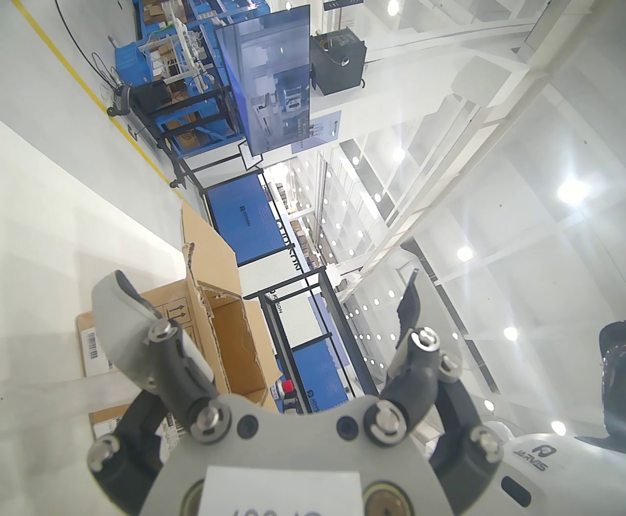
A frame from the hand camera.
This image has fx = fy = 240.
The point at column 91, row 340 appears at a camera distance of 0.3 m.
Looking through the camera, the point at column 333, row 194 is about 5.9 m away.
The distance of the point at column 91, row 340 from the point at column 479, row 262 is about 5.8 m.
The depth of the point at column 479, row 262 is 4.6 m.
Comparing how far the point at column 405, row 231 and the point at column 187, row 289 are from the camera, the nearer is the point at column 187, row 289.
